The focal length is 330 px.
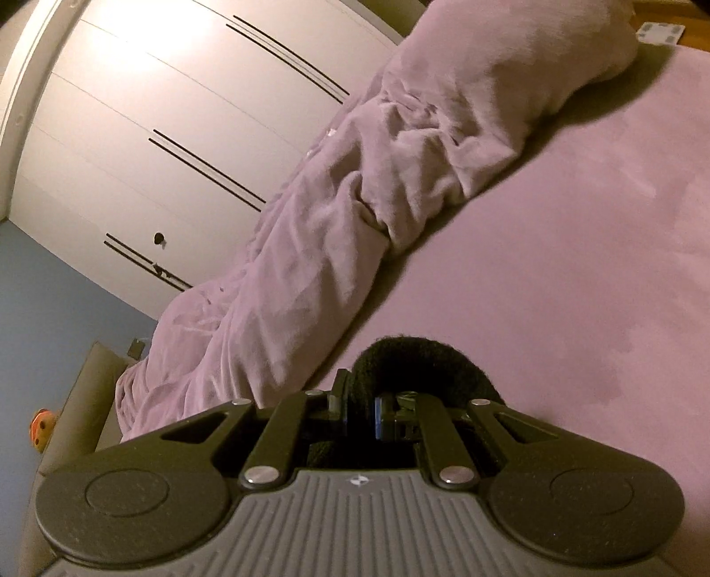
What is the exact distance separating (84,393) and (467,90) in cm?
189.3

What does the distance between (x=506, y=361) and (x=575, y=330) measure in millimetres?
57

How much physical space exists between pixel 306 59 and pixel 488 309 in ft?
6.090

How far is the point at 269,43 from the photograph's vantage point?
136.5 centimetres

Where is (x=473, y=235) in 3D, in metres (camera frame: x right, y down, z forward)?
(0.115, -0.066, 0.315)

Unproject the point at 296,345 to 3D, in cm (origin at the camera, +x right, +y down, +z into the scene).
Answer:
(-7.8, 5.5, 40.3)

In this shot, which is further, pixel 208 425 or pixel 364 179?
pixel 364 179

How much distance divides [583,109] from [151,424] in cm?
87.8

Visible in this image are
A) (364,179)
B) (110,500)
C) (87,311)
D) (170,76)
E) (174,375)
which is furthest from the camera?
(87,311)

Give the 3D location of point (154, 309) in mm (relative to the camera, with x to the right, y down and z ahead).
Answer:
(-1575, 60, 2179)

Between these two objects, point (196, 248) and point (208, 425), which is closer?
point (208, 425)

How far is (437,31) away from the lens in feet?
0.798

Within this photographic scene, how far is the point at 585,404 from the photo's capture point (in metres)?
0.155

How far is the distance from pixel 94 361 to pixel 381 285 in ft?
6.000

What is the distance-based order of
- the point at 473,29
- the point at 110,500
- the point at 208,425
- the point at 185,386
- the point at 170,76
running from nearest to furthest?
the point at 110,500 < the point at 208,425 < the point at 473,29 < the point at 185,386 < the point at 170,76

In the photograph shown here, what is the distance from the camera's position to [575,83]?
0.729 feet

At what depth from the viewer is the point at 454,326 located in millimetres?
283

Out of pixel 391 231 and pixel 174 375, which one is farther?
pixel 174 375

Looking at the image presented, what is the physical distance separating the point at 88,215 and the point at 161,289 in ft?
2.652

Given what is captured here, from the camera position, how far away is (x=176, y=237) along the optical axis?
1.920 metres

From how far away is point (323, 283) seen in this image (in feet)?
1.255

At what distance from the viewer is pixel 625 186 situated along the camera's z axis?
18.4 cm

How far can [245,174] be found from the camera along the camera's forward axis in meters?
1.794
